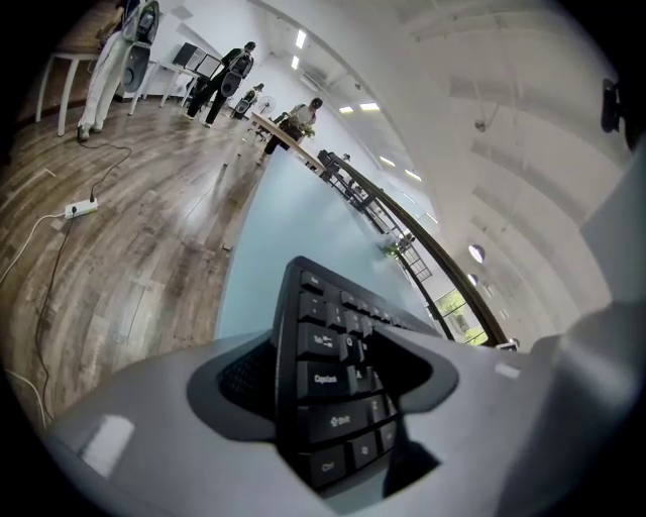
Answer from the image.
[INFO] estimated depth of the surface at <240, 181>: 1.59 m
[INFO] estimated depth of the surface at <193, 219>: 0.86 m
[INFO] estimated depth of the surface at <437, 184>: 3.04 m
[INFO] estimated depth of the surface at <447, 234>: 4.63 m
[INFO] estimated depth of the surface at <313, 114>: 1.88 m
